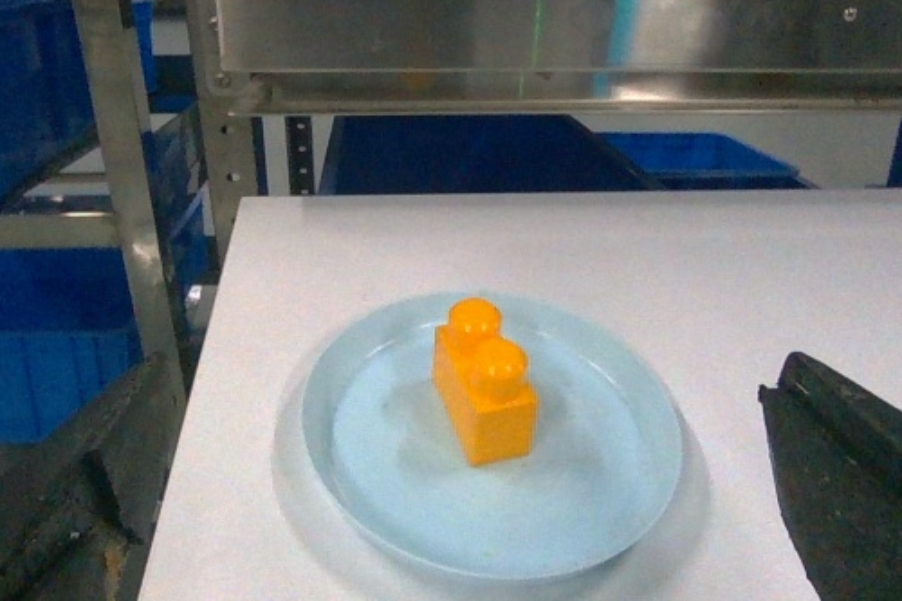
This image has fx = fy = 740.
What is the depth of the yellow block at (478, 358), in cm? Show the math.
Actual size ≈ 7.8 cm
Opposite edges: (463, 300), (504, 461)
Apparent size = √((504 − 463)² + (461 − 300)²) = 166 px
Depth = focal length × actual size ÷ apparent size = 740 × 7.8 ÷ 166 = 34.8 cm
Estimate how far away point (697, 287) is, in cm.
48.2
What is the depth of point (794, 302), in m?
0.471
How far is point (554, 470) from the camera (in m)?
0.345
